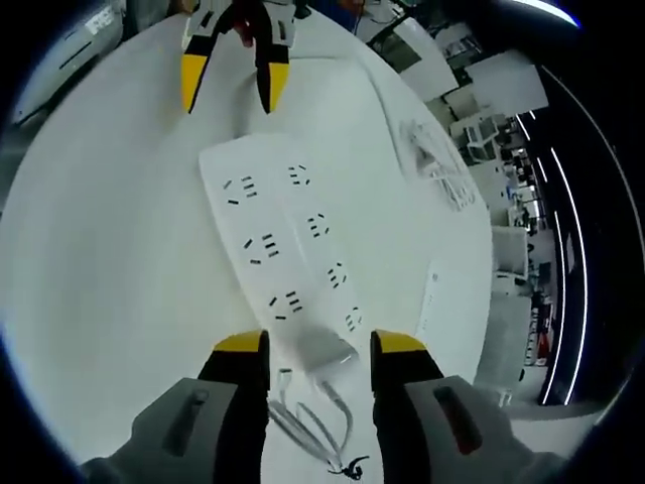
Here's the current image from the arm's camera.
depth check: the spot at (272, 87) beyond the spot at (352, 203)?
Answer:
no
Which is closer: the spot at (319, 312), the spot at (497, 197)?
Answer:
the spot at (319, 312)
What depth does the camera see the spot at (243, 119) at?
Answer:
~6.7 inches
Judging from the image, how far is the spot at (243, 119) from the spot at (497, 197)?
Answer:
~99.1 inches
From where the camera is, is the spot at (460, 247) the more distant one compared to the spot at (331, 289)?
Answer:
yes
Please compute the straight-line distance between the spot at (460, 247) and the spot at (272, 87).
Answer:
~19.0 inches
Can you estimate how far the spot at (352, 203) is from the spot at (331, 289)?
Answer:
~4.3 inches
